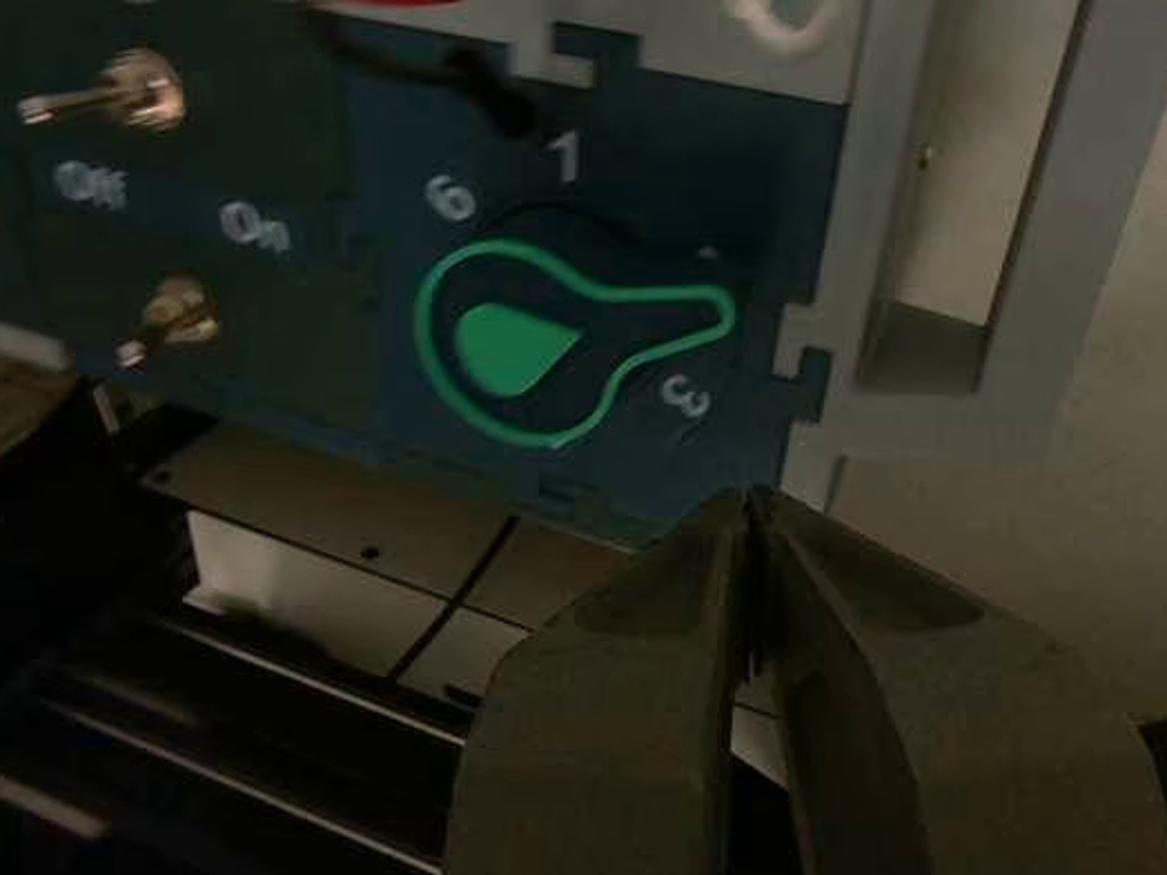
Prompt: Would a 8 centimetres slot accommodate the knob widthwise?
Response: yes

